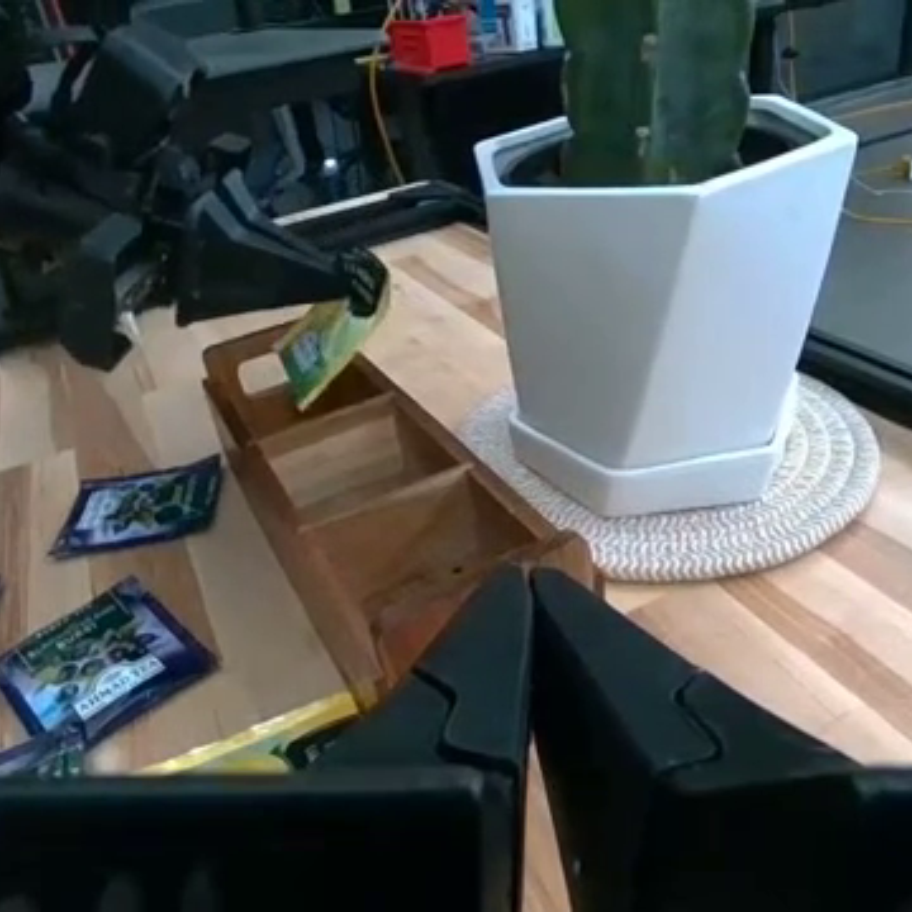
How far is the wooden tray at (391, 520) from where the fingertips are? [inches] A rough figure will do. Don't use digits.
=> Eight inches.
